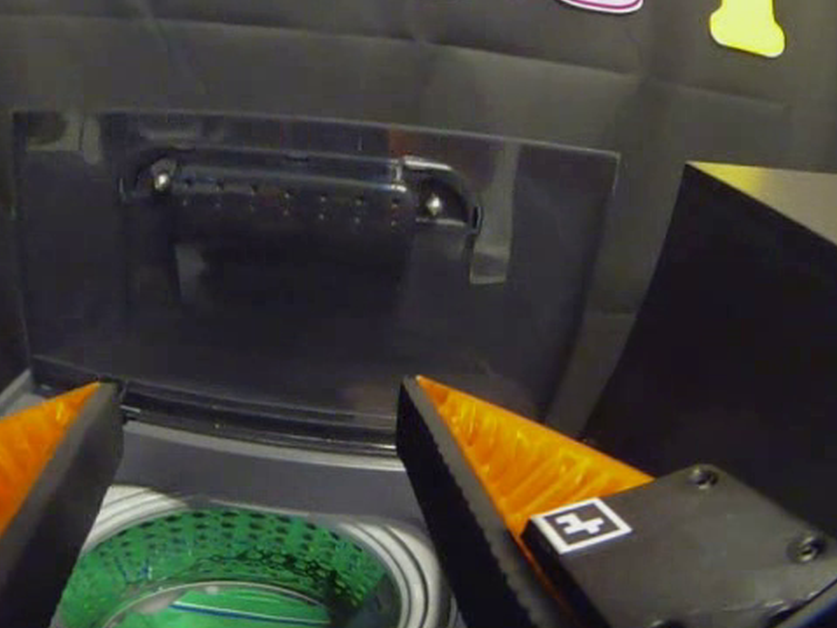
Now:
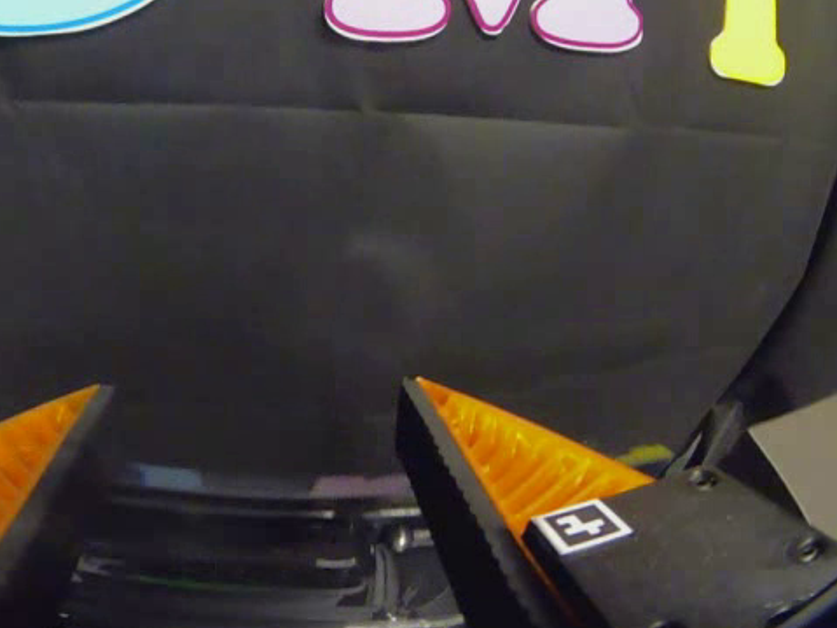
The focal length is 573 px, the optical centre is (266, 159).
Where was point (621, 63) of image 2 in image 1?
[626, 23]
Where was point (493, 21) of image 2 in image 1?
out of view
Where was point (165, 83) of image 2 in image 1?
[272, 11]
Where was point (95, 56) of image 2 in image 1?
out of view
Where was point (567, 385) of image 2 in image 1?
[594, 315]
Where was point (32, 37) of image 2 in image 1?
out of view
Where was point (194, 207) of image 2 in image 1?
[286, 106]
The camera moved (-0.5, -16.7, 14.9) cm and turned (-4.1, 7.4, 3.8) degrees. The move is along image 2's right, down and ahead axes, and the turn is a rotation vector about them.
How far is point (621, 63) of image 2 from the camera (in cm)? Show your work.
Match in image 1: (626, 23)
Lens distortion: too large to triangulate
Estimated depth ≈ 51.9 cm
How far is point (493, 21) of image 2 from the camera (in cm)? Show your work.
Match in image 1: out of view, so can't triangulate
Estimated depth ≈ 49.4 cm
